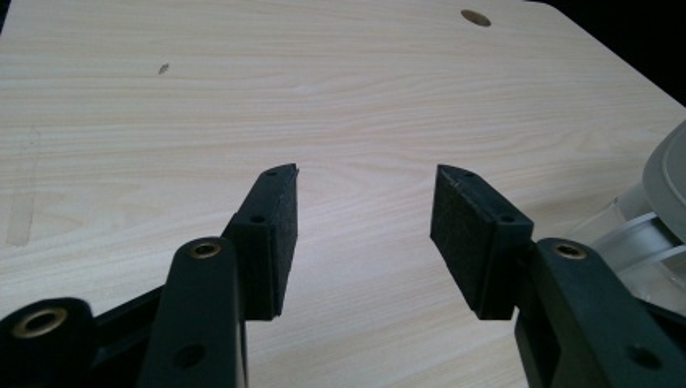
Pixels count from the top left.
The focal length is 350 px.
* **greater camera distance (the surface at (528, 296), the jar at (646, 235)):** jar at (646, 235)
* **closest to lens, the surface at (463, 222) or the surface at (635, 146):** surface at (463, 222)
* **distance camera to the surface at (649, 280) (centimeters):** 20
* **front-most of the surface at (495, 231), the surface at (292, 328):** surface at (495, 231)
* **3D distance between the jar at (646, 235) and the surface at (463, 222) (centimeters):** 15
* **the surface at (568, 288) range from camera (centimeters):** 6
